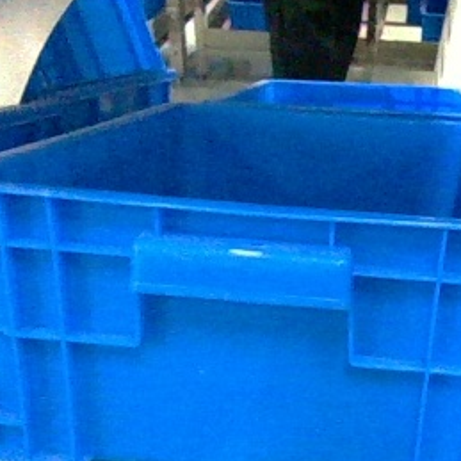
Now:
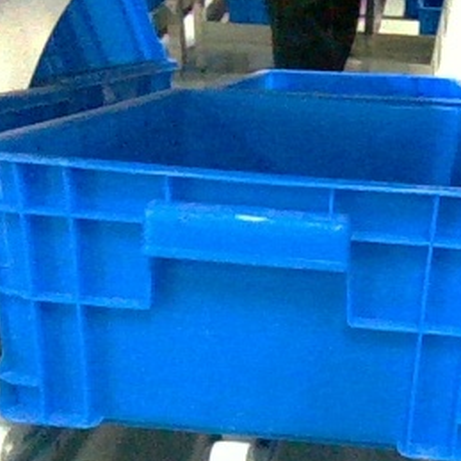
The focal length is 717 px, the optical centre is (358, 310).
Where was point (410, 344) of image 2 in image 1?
[416, 384]
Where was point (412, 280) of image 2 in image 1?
[417, 317]
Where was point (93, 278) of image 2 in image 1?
[79, 314]
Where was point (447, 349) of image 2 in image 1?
[455, 389]
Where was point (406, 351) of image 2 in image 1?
[412, 391]
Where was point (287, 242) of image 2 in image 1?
[284, 279]
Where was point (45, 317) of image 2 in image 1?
[28, 354]
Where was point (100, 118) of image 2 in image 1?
[90, 138]
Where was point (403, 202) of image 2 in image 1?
[408, 235]
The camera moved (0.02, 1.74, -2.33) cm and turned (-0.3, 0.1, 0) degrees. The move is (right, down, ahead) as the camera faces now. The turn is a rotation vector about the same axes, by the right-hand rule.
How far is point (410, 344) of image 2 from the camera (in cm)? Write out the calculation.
Match in image 1: (416, 384)
Lens distortion: small
Corrected for the turn = (416, 384) rotated by (0.3, -0.1, 0) degrees = (415, 380)
Parallax in y = 380 − 344 = 36 px
Pixels from centre = 380 − 310 = 70 px
Depth = (focal length × move down − pixels from centre × move ahead) / parallax = (717 × 1.74 − 70 × (-2.33)) / 36 = (1247.58 − (-163.1)) / 36 = 1410.68 / 36 = 39.2 cm
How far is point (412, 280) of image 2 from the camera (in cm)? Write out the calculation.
Match in image 1: (417, 317)
Lens distortion: small
Corrected for the turn = (417, 317) rotated by (0.3, -0.1, 0) degrees = (416, 313)
Parallax in y = 313 − 280 = 33 px
Pixels from centre = 313 − 310 = 3 px
Depth = (focal length × move down − pixels from centre × move ahead) / parallax = (717 × 1.74 − 3 × (-2.33)) / 33 = (1247.58 − (-6.99)) / 33 = 1254.57 / 33 = 38.0 cm
